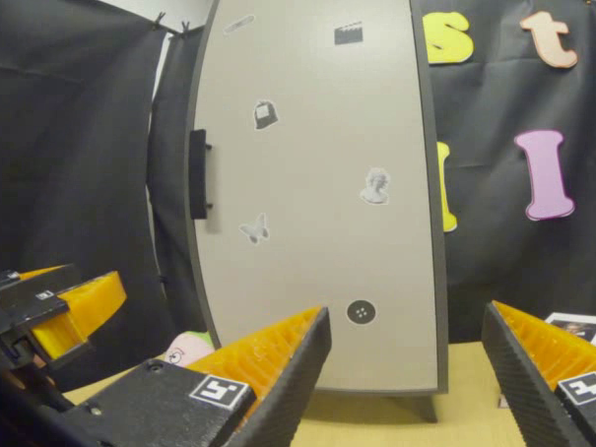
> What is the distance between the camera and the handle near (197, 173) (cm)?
46.6 centimeters
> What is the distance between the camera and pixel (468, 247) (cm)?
83.9 centimeters
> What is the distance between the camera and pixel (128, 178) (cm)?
113.1 centimeters
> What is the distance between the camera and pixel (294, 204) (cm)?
44.5 centimeters
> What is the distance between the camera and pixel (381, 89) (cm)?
37.9 centimeters
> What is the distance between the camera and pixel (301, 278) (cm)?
45.3 centimeters
